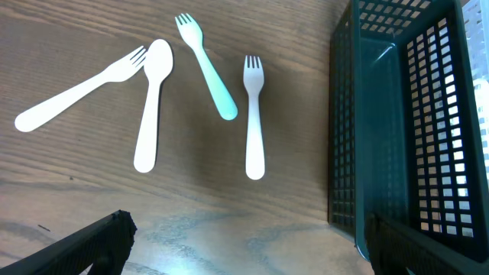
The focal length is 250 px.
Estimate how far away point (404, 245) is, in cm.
7.2
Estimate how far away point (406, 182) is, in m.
0.307
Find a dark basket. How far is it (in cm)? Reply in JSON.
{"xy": [406, 169], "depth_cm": 31.0}
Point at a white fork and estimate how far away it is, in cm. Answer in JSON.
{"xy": [254, 77], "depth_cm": 31.5}
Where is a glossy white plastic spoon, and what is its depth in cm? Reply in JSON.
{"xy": [158, 63], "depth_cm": 30.3}
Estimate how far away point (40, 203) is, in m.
0.256
